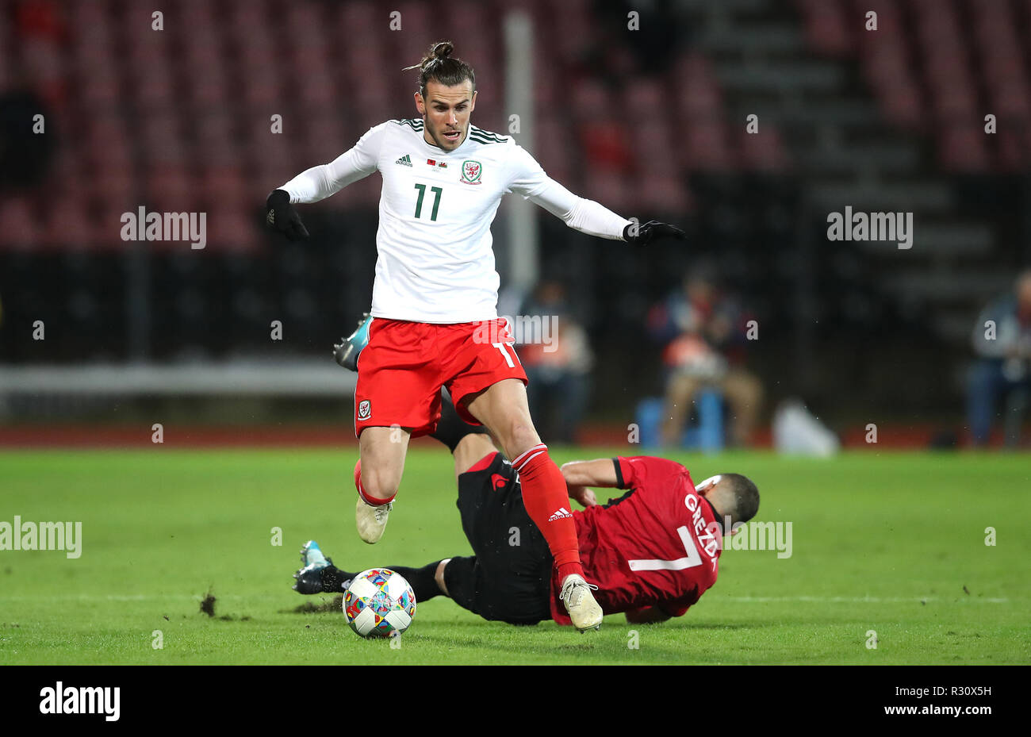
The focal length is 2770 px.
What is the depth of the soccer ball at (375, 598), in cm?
1089.1
